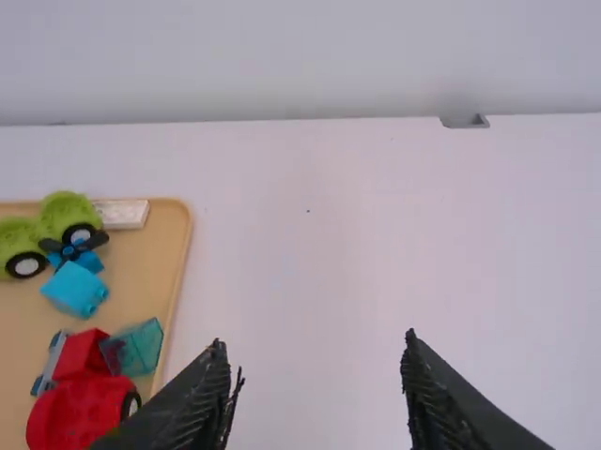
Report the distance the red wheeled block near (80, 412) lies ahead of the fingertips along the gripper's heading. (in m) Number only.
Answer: 0.084
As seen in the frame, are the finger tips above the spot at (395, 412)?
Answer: yes
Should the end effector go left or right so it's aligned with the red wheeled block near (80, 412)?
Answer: left
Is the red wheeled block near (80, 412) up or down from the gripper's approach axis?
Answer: down
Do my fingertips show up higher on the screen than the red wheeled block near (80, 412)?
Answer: yes
